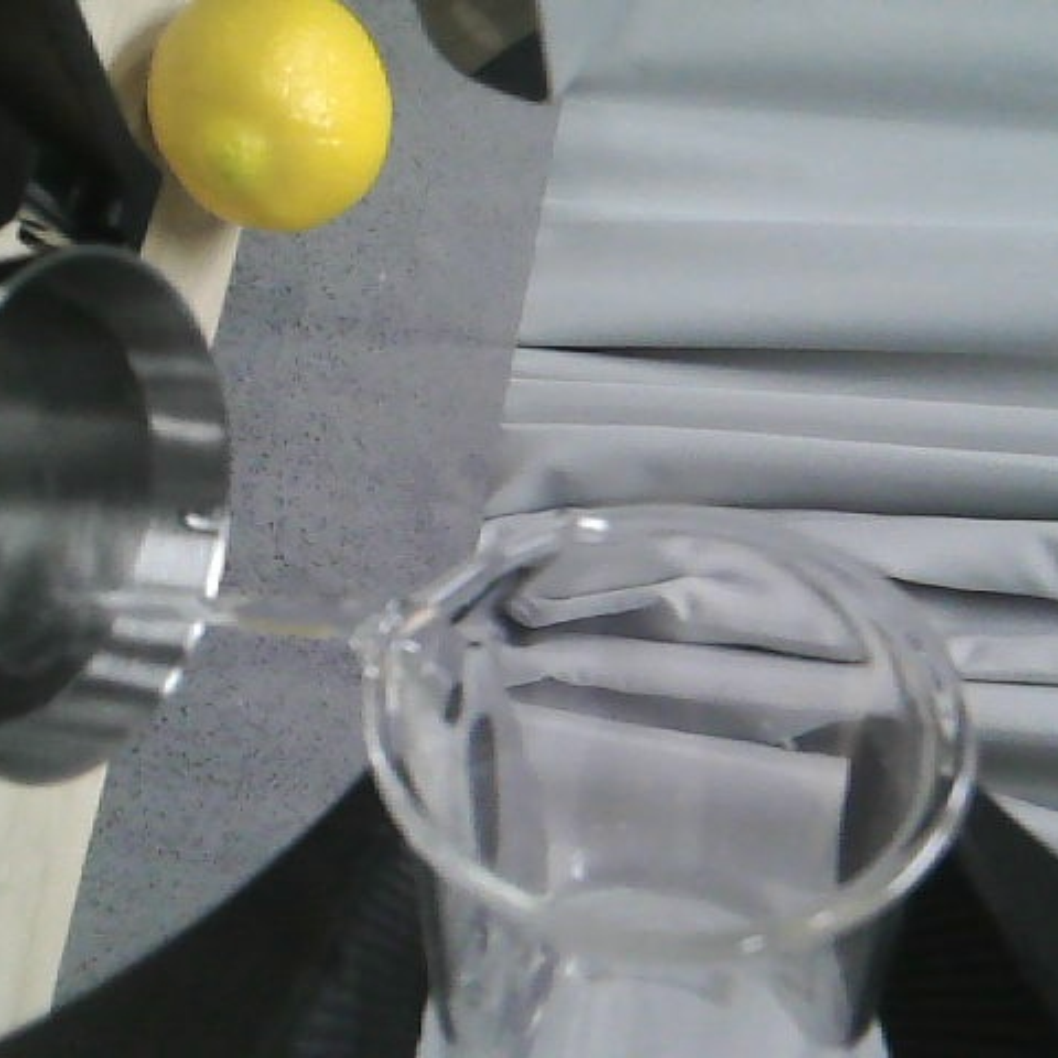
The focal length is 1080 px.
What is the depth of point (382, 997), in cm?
8.5
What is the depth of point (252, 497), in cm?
42.6
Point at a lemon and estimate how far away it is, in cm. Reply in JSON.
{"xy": [267, 89], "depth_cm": 28.6}
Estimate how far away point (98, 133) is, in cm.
16.5
